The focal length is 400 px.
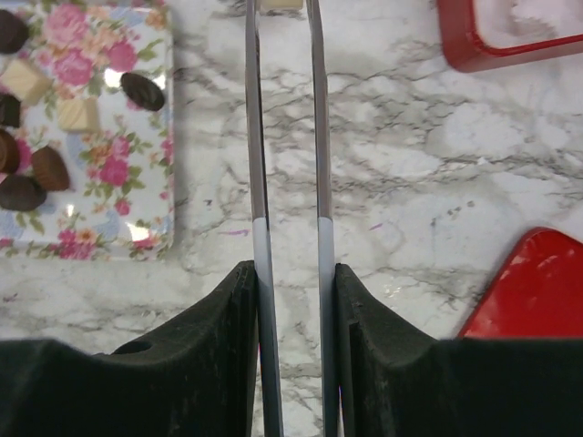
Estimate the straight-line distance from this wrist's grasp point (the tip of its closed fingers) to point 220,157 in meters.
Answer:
0.209

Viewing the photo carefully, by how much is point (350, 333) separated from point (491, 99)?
30.8 cm

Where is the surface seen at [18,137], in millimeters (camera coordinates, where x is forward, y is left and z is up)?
(335, 224, 67)

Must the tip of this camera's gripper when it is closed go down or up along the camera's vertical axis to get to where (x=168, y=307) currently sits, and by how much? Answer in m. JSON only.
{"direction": "down", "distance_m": 0.060}

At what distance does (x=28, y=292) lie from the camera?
0.360 metres

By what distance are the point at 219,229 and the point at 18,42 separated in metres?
0.212

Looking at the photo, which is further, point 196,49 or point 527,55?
point 196,49

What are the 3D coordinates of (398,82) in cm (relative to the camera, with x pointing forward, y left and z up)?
(32.1, -8.8, 11.2)

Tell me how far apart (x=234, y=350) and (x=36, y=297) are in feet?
1.154

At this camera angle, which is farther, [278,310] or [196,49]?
[278,310]

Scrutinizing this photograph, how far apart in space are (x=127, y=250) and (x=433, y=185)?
0.872 feet

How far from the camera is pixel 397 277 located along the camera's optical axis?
346mm

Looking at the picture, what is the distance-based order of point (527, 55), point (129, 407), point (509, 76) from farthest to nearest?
point (509, 76) → point (527, 55) → point (129, 407)

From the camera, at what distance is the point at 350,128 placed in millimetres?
328

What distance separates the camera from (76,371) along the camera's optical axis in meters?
0.036

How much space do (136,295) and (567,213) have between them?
0.387m

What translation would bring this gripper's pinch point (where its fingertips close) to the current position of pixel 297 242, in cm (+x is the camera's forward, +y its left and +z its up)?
(19.5, -0.3, -0.1)

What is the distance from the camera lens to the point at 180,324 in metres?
0.089

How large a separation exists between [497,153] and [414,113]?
80 millimetres

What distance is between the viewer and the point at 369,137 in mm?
328

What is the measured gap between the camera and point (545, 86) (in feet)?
1.037

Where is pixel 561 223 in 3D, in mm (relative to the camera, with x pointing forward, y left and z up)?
(333, -238, -4)

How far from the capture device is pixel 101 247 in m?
0.344

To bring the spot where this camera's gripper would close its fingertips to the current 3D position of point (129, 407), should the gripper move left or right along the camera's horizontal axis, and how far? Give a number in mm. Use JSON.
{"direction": "left", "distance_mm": 21}

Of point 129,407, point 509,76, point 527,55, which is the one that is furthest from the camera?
point 509,76

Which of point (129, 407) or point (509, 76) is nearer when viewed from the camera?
point (129, 407)

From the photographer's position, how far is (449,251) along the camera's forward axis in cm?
34.0
